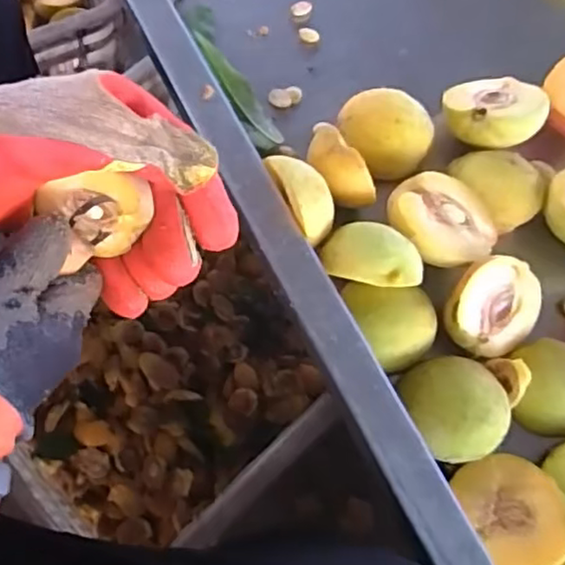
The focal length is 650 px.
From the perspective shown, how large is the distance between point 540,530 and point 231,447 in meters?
0.371

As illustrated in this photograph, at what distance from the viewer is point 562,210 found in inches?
16.64

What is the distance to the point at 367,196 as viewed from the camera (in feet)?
1.336

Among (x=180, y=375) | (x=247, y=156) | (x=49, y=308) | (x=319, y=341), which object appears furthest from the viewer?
(x=180, y=375)

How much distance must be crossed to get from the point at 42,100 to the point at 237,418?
47.2 centimetres

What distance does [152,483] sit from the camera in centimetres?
65.7

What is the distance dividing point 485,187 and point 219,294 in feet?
1.237

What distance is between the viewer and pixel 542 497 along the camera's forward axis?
37.1 centimetres

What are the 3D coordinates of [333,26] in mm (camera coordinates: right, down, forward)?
(35, -194, 500)

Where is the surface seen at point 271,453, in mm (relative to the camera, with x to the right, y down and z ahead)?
(-12, 128, 502)

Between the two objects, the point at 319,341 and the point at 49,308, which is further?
the point at 319,341

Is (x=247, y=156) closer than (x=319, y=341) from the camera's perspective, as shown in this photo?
No

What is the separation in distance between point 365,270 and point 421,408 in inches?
3.13

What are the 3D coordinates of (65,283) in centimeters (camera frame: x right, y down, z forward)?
(-11.0, 0.0, 31.5)

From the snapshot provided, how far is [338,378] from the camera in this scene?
13.70 inches

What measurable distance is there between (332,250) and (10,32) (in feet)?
0.849

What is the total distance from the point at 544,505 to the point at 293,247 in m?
0.184

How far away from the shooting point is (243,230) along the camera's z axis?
375 mm

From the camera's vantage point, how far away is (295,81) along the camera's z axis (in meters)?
0.478

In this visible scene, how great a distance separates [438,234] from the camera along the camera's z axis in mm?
396

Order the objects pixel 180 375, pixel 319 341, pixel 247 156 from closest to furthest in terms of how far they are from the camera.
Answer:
pixel 319 341
pixel 247 156
pixel 180 375

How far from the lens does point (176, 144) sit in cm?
31.4
